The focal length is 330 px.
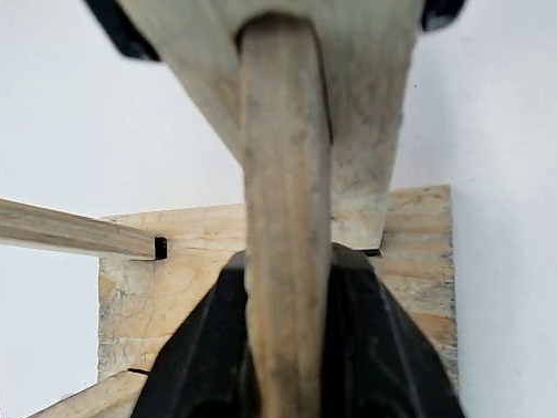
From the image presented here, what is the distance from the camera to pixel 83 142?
27.6 cm

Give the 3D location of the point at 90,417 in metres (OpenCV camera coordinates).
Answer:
(-0.084, 0.093, 0.150)

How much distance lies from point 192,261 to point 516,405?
167 mm

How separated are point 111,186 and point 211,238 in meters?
0.113

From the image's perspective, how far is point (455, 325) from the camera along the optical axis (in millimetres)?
145

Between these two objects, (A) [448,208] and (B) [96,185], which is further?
(B) [96,185]

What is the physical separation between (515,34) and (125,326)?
0.264 m

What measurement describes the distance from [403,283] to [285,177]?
10.8cm

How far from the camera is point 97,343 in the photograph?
0.785 feet

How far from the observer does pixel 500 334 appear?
138 millimetres

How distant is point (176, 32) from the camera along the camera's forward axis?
0.164 ft

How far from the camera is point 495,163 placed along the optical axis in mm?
147

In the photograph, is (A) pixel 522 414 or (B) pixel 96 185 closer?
(A) pixel 522 414

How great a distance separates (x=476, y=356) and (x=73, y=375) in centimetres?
27.1

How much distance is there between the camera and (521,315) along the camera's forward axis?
0.136 meters

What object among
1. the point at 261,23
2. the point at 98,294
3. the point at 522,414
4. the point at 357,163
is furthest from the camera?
the point at 98,294

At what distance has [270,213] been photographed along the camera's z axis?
54mm

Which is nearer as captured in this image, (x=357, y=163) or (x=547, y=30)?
(x=357, y=163)

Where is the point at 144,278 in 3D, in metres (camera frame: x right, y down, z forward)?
(-0.083, 0.043, 0.209)

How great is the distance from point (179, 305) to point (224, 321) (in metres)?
0.142

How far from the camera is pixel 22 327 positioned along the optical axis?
292mm

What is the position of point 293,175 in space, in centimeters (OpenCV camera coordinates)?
(0.2, -0.5, 5.2)

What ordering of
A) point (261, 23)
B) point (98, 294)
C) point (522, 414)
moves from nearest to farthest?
point (261, 23) → point (522, 414) → point (98, 294)
